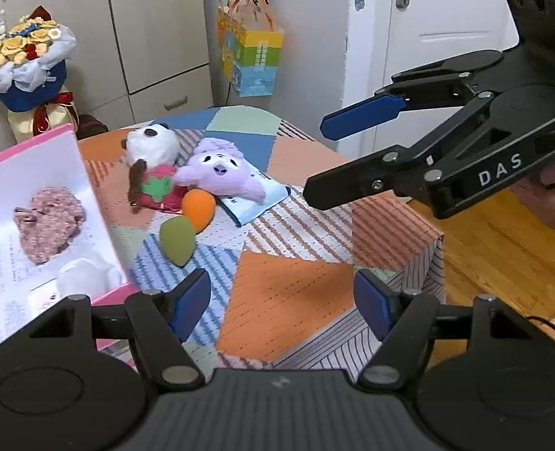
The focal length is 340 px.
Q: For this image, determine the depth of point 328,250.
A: Roughly 378 mm
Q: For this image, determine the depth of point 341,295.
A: Roughly 336 mm
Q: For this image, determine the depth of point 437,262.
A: Roughly 413 mm
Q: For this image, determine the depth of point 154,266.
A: Roughly 359 mm
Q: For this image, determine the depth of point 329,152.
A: Roughly 516 mm
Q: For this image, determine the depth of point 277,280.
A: Roughly 351 mm
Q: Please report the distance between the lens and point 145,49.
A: Roughly 976 mm
